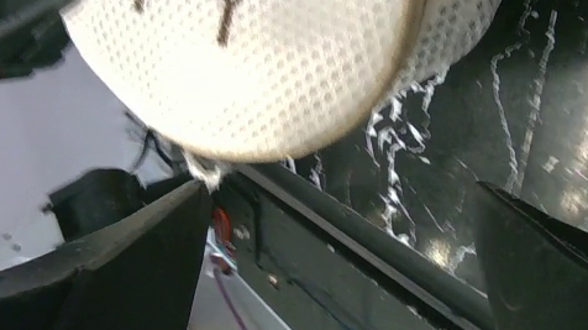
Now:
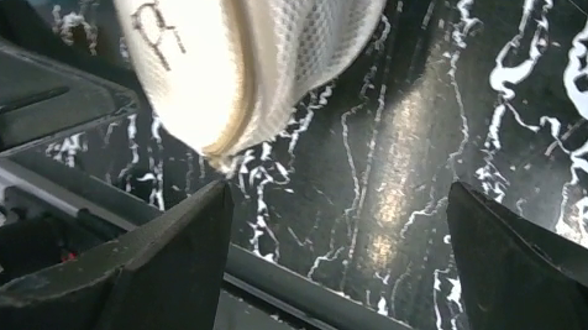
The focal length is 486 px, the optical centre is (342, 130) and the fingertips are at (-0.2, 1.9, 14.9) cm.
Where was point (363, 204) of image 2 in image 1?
[523, 186]
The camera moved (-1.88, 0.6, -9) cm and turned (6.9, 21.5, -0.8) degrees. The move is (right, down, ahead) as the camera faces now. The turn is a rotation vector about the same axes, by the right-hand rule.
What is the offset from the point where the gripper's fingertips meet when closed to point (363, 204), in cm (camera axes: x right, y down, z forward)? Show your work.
Same point in image 1: (523, 186)
Lens distortion: small
With the camera's turn undone = (523, 186) rotated by (-6.9, -21.5, 0.8) degrees = (333, 243)
Parallax in y = 243 - 204 = 39 px
Pixels from centre = 243 - 130 = 113 px
Depth = (focal length * move down - pixels from centre * move ahead) / parallax = (486 * 0.6 - 113 * (-9)) / 39 = (291.6 - (-1017)) / 39 = 1308.6 / 39 = 33.6 cm
Right of the camera = (x - centre x) * depth / focal length = (363 - 342) * 33.6 / 486 = 1.5 cm
Down from the camera = (y - centre y) * depth / focal length = (204 - 130) * 33.6 / 486 = 5.1 cm
Offset = (right, down, depth) - fingertips = (1.5, 5.1, 33.6) - (-0.2, 1.9, 14.9) = (1.7, 3.2, 18.7) cm
Between the fingers? no
